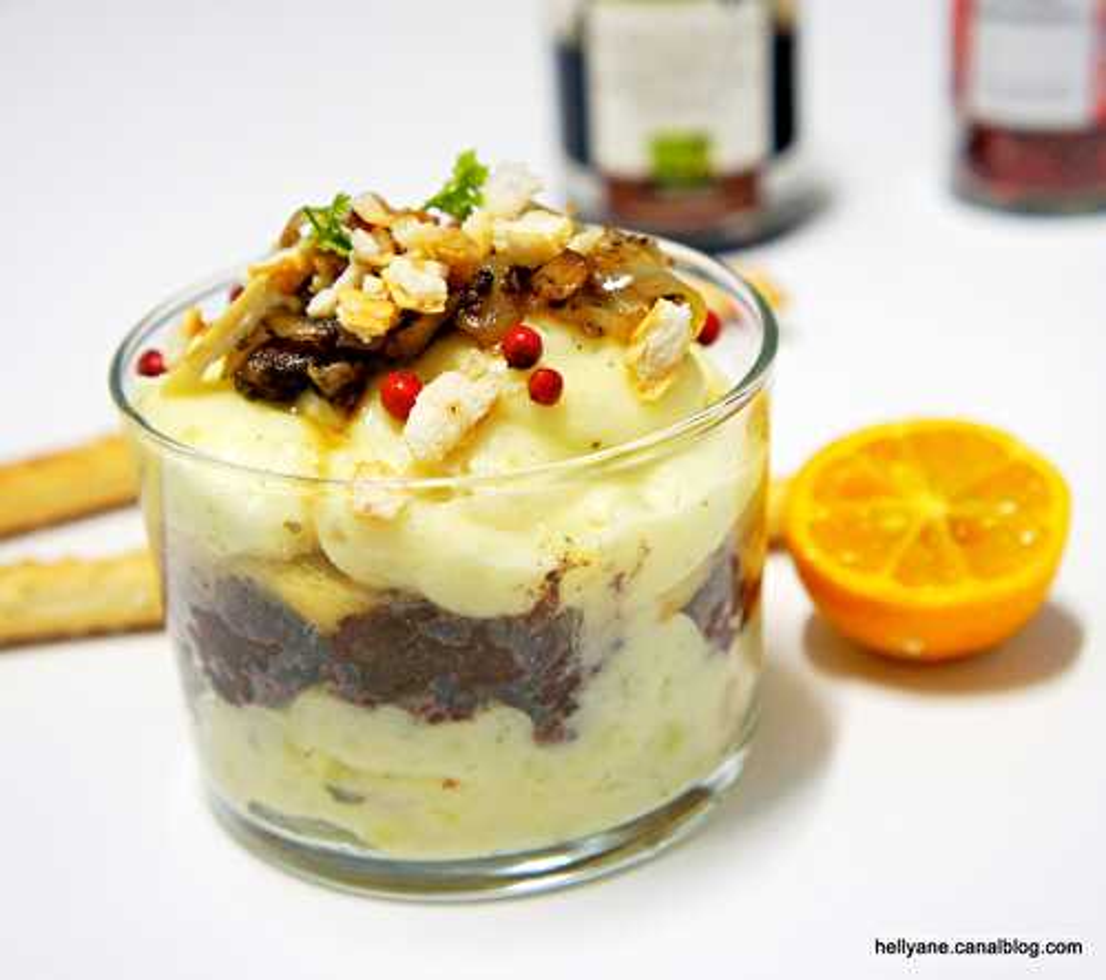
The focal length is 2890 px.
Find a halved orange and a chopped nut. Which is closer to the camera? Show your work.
Halved orange: pixel (927, 536), depth ≈ 41.5 cm
Chopped nut: pixel (660, 346), depth ≈ 36.1 cm
Depths: 36.1 < 41.5
Closer to the camera: chopped nut
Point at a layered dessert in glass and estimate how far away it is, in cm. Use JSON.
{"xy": [458, 534], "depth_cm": 34.9}
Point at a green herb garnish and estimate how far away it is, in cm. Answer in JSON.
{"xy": [461, 189], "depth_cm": 38.4}
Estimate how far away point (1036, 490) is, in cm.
41.7
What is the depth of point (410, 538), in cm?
34.9
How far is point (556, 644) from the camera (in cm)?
35.8
